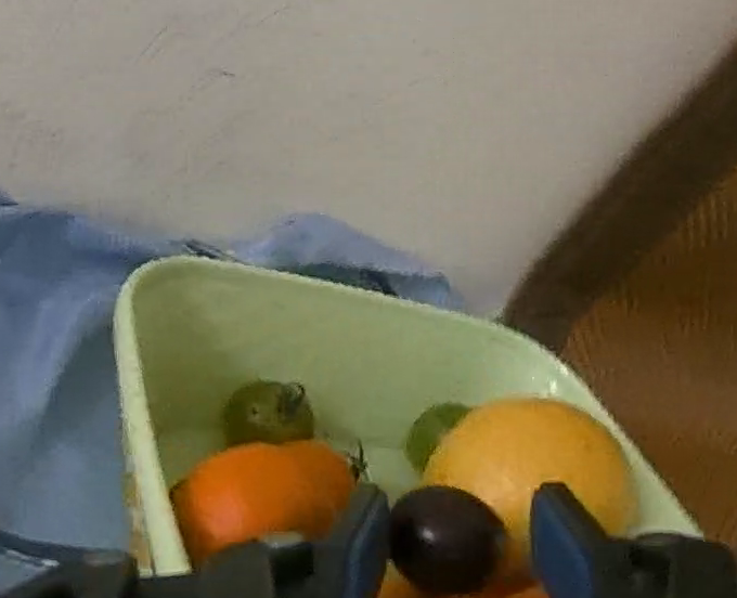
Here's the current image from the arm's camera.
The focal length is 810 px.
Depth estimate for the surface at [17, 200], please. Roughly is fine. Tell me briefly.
In this image, the depth of the surface at [17, 200] is roughly 263 mm.

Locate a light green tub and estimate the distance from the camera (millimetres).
[343, 329], 244 mm

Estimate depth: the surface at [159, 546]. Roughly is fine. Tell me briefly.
The estimated depth of the surface at [159, 546] from the camera is 140 mm.

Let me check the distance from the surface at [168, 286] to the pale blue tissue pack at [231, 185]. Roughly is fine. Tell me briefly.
I don't see a pale blue tissue pack.

